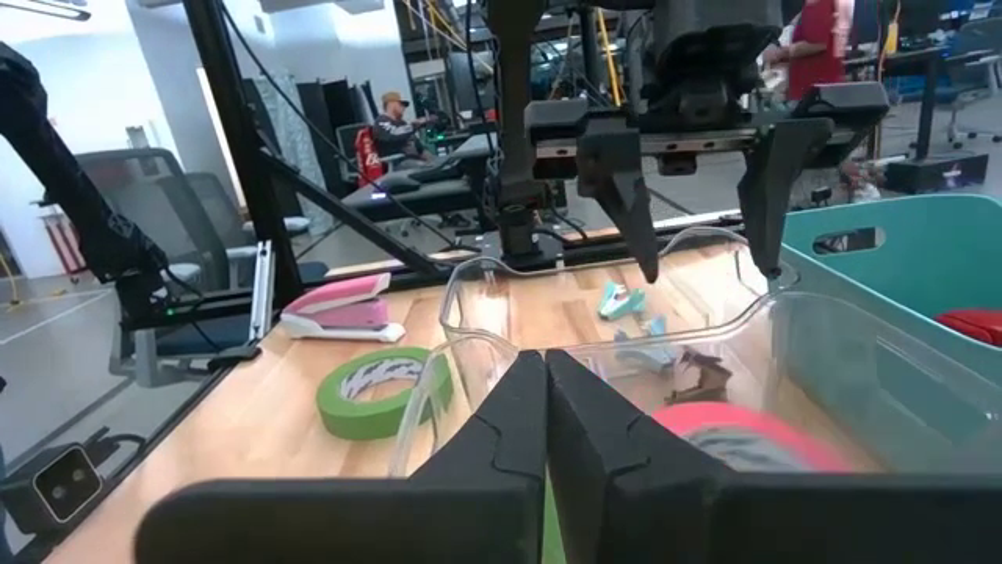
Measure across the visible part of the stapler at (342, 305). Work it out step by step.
Physical size ~ 7.2 cm
Edges: (342, 281), (342, 339)
Size in pixels = 339 - 281 = 58 px
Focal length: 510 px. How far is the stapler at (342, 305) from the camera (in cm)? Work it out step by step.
Depth = focal length * physical size / size in pixels = 510 * 7.2 / 58 = 63.3 cm
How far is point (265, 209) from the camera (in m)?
0.72
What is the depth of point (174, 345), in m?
1.53
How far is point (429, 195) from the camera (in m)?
1.21
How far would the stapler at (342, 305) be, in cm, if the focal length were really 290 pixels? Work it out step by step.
Depth = focal length * physical size / size in pixels = 290 * 7.2 / 58 = 36.0 cm
